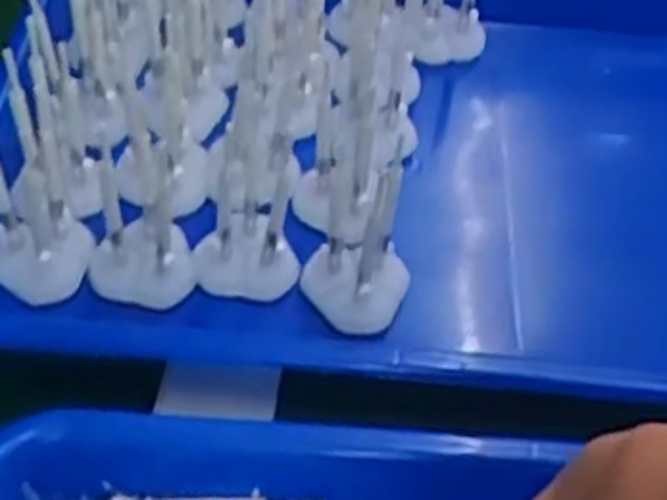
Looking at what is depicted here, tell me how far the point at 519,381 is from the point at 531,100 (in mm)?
186

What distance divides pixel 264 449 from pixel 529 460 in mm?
80

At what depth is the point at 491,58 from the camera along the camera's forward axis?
53.2 cm

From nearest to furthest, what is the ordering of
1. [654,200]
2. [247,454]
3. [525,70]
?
[247,454] < [654,200] < [525,70]

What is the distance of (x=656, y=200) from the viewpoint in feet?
1.582

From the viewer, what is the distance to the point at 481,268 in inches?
17.09

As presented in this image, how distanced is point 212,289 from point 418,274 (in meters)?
0.075

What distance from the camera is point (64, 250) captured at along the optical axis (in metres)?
0.413

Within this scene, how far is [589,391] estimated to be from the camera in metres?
0.378

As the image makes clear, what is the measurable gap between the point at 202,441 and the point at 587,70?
0.916 feet

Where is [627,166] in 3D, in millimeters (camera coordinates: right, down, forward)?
(127, -36, 497)

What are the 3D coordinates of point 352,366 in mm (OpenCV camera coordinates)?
(6, 37, 373)

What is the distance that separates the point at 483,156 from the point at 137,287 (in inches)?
6.39

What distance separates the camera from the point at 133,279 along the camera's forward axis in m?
0.407

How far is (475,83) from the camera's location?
52.2 cm

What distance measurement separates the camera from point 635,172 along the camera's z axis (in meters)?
0.495

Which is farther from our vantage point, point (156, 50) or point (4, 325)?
point (156, 50)

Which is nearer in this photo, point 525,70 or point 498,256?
point 498,256

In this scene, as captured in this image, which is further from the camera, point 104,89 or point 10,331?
point 104,89

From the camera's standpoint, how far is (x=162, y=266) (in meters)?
0.406

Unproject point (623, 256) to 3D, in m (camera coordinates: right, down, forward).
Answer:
(0.114, 0.002, 0.454)

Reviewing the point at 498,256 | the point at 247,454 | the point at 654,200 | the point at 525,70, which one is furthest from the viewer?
the point at 525,70

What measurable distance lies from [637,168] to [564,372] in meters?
0.154
